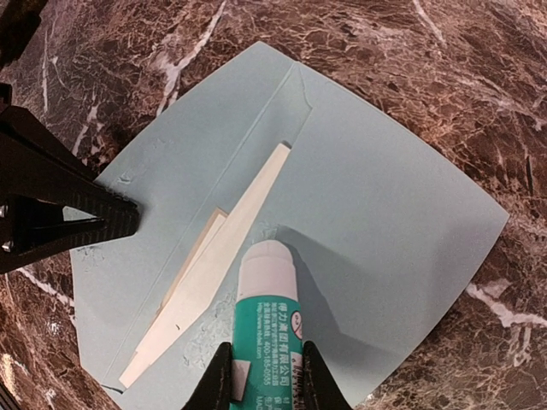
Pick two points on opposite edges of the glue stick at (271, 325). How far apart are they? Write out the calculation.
True span ~ 2.2 cm
Opposite edges: (233, 324), (302, 326)
Span in pixels = sqrt((302 - 233)**2 + (326 - 324)**2) = 69 px
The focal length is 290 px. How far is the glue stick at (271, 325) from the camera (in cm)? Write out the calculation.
Distance = focal length * true span / span in pixels = 290 * 2.2 / 69 = 9.2 cm
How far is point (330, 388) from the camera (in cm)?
6.5
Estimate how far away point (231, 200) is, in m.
0.122
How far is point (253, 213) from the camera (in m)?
0.119
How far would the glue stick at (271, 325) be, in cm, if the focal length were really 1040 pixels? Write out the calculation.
Distance = focal length * true span / span in pixels = 1040 * 2.2 / 69 = 33.2 cm
